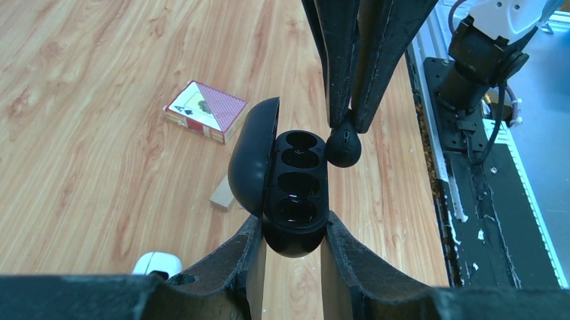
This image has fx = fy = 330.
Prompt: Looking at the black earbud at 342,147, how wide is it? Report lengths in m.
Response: 0.014 metres.

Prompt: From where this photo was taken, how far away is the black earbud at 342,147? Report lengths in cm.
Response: 13.5 centimetres.

